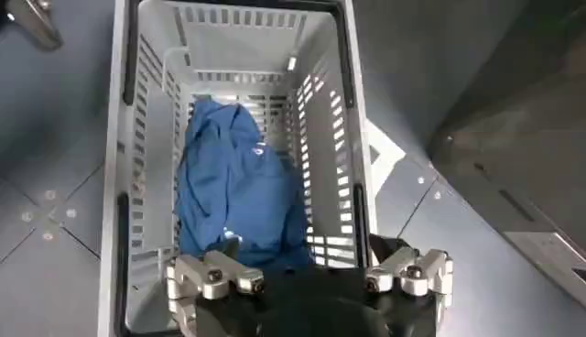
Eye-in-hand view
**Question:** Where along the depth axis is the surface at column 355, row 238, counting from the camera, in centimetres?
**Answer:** 37.0

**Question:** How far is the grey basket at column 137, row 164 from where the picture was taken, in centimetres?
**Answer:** 37.6

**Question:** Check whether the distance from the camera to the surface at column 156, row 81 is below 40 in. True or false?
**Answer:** true

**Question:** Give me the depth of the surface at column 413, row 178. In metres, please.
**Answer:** 0.635

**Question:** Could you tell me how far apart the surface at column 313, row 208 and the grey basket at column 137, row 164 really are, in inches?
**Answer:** 10.7

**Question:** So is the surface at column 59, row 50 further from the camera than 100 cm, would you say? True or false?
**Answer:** false

